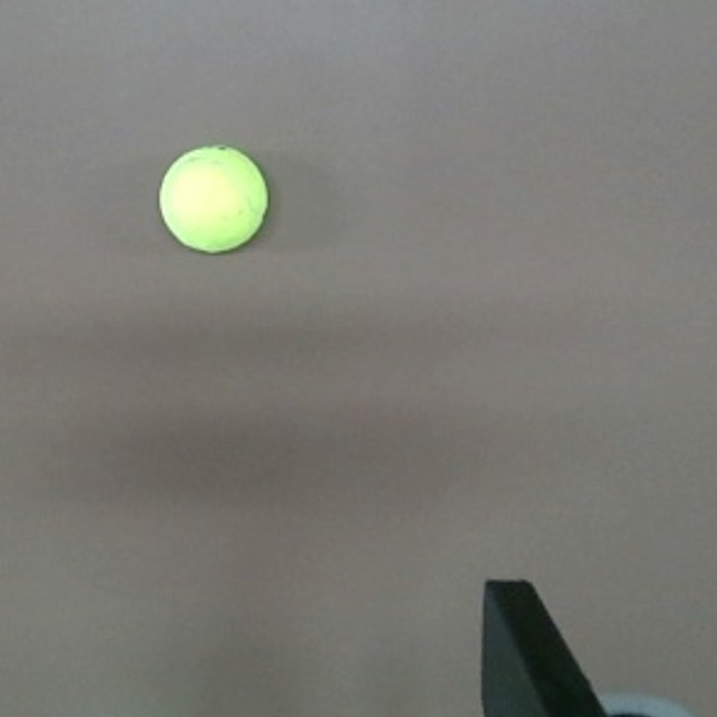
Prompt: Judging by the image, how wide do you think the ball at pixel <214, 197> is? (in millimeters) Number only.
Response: 67

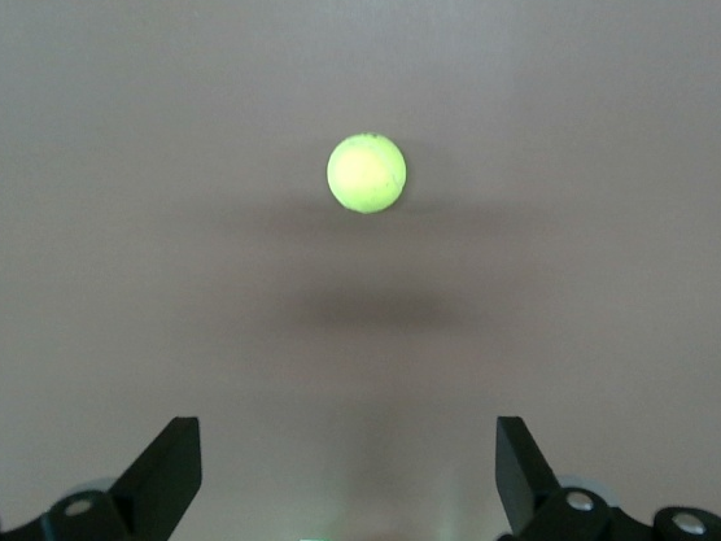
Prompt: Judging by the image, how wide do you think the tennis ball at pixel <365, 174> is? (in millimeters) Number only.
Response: 66

